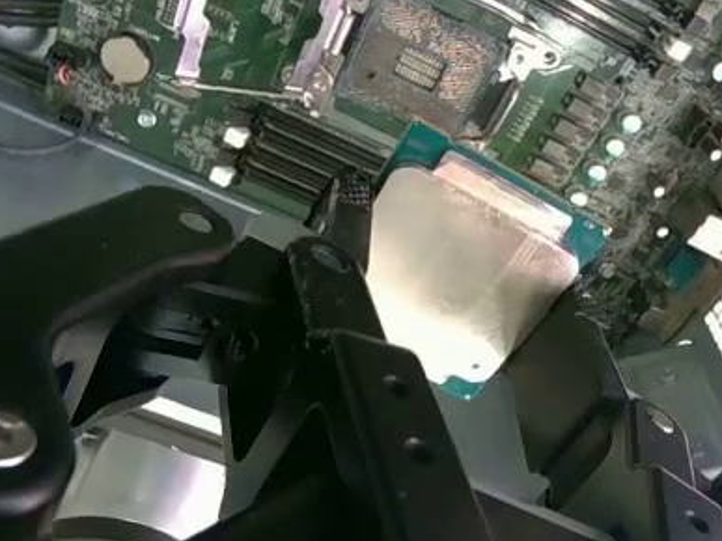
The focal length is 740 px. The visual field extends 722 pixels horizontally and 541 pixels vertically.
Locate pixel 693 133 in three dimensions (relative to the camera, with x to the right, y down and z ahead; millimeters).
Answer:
(143, -59, 313)

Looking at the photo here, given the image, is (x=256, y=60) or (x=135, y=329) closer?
(x=135, y=329)

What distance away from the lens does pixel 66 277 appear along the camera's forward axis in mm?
83

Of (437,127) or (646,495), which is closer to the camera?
(646,495)

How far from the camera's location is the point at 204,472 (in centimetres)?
42.2

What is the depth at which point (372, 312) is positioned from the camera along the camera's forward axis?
103 millimetres

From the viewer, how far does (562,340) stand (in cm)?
14.1

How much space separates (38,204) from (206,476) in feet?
0.65

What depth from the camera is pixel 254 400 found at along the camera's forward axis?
4.20 inches

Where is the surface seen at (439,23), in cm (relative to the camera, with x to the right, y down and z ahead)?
(3.2, -10.0, 30.4)

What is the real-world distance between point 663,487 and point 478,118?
25.1 centimetres

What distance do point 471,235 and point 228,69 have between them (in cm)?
21.4

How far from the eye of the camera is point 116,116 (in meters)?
0.34

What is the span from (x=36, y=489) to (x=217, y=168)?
28.1 cm

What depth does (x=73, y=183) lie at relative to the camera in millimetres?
311

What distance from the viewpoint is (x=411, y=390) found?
0.09 m

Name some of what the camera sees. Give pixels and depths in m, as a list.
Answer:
- cpu cover (252, 13): 0.311 m
